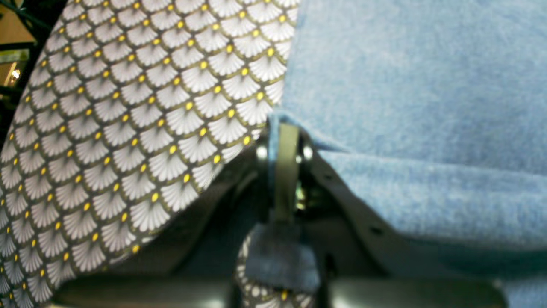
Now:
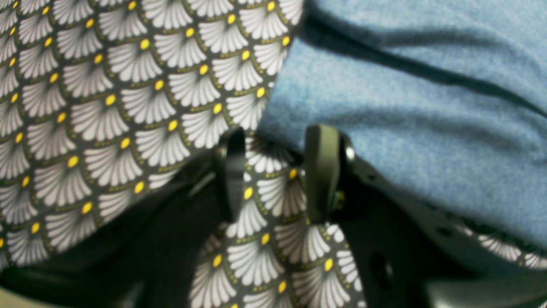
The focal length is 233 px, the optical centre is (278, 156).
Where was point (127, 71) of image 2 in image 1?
[146, 221]
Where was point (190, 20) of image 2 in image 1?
[186, 169]
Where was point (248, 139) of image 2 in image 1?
[240, 267]
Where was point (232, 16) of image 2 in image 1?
[217, 158]
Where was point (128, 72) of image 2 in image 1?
[146, 222]
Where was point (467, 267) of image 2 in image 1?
on the gripper
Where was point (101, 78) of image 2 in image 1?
[128, 230]
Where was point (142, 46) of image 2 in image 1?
[154, 198]
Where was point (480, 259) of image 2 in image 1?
on the gripper
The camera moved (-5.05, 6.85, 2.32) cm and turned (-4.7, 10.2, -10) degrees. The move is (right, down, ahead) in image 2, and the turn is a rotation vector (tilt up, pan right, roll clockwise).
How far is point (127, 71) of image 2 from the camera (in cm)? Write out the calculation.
In image 1: (146, 221)
Lens distortion: small
With the camera's turn undone = (146, 221) rotated by (4.7, -10.2, 10) degrees = (78, 178)
Shift in y = 178 - 71 = 107 px
Pixels from centre = 178 - 156 = 22 px
Depth = (focal length * move down - pixels from centre * move ahead) / shift = (233 * 6.85 - 22 * 2.32) / 107 = (1596.05 - 51.04) / 107 = 1545.01 / 107 = 14.4 cm
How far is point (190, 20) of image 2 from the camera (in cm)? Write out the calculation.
In image 1: (186, 169)
Lens distortion: small
With the camera's turn undone = (186, 169) rotated by (4.7, -10.2, 10) degrees = (135, 129)
Shift in y = 129 - 20 = 109 px
Pixels from centre = 129 - 156 = -27 px
Depth = (focal length * move down - pixels from centre * move ahead) / shift = (233 * 6.85 - (-27) * 2.32) / 109 = (1596.05 - (-62.64)) / 109 = 1658.69 / 109 = 15.2 cm
